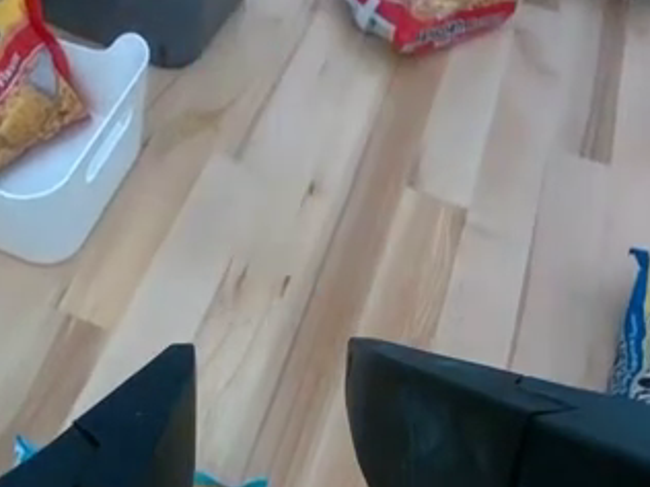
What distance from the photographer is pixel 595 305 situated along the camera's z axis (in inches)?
17.77

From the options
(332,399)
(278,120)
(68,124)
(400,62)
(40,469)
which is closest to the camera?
(40,469)

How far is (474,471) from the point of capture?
70 mm

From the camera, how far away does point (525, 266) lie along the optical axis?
18.07 inches

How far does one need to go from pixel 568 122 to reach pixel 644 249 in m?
0.142

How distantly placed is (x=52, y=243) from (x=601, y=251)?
1.166 ft

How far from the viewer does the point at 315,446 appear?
1.189ft

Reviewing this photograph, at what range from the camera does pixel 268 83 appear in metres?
0.512

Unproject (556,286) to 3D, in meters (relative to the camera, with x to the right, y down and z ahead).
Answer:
(0.143, 0.028, 0.454)

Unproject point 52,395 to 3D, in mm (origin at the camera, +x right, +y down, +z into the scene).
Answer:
(-149, 84, 345)

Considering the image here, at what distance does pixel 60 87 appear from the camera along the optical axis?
16.55 inches

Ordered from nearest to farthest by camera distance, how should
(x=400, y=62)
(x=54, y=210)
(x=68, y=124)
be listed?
(x=54, y=210), (x=68, y=124), (x=400, y=62)

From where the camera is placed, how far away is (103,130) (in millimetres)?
359

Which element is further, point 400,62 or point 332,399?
point 400,62

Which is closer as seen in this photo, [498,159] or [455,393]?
[455,393]

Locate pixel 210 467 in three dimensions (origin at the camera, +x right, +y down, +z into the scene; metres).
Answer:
(-0.061, 0.118, 0.344)

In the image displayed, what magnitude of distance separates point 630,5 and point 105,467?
68.7cm

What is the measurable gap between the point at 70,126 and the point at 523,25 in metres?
0.388

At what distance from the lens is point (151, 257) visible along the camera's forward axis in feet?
1.340

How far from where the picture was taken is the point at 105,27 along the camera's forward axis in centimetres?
48.4

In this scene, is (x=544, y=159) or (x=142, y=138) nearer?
(x=142, y=138)

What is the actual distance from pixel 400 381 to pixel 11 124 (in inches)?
14.99

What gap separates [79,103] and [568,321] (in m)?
0.345
